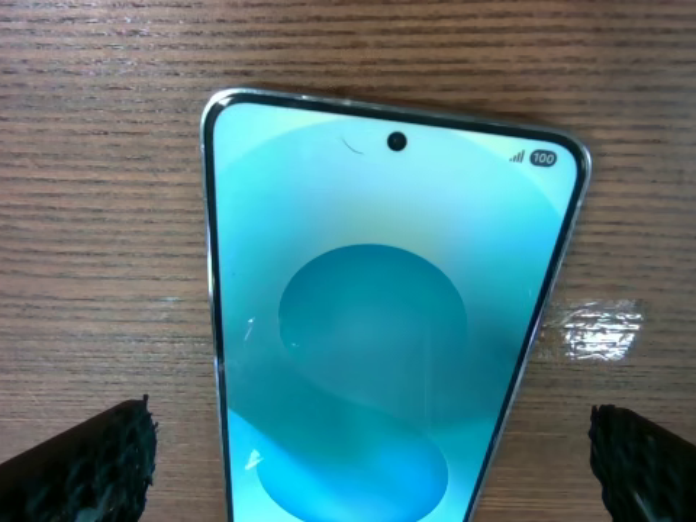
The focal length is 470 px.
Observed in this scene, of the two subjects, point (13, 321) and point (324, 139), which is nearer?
point (324, 139)

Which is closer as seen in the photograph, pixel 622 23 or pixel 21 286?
pixel 622 23

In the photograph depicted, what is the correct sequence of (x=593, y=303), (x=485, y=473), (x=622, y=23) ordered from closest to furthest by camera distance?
1. (x=622, y=23)
2. (x=593, y=303)
3. (x=485, y=473)

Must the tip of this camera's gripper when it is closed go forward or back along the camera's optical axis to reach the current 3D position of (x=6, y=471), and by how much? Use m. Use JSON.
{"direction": "back", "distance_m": 0.028}

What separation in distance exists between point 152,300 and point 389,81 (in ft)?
0.242

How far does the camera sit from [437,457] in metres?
0.125

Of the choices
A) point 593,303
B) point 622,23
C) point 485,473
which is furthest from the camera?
point 485,473

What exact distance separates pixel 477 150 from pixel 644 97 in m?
0.033

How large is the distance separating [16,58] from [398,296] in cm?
8.6

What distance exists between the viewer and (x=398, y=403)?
0.116 metres

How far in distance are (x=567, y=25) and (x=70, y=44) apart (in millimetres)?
90

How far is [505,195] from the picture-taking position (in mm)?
88

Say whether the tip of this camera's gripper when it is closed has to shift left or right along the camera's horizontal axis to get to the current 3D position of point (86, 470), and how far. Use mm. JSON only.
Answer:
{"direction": "left", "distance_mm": 48}

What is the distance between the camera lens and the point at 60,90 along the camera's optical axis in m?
0.093

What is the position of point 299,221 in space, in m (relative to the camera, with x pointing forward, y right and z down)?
(0.095, -0.010, -0.008)

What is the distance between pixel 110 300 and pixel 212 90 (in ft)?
0.187

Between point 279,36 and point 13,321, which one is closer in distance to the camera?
point 279,36

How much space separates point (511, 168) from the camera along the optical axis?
0.085 metres

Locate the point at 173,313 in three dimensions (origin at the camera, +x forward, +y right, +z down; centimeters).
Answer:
(11.5, -4.1, 1.3)

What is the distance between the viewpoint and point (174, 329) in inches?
4.62

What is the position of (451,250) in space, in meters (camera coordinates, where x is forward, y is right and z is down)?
(0.094, 0.021, -0.002)

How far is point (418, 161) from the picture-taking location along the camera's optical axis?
8.7 centimetres

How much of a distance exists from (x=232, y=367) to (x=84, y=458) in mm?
42

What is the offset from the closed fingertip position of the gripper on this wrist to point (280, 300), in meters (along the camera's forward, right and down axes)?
(0.010, -0.021, -0.025)

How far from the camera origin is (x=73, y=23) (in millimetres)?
87

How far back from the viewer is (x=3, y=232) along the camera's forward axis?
10.9 centimetres

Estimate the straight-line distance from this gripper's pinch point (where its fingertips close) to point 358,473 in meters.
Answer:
0.043
